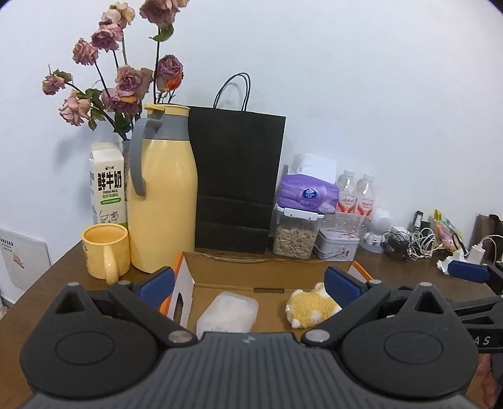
In standard image coordinates, is the x value of the mug less than half the image width?
yes

If you push the mug toward the centre of the photo, on which side of it are you, left or right?
left

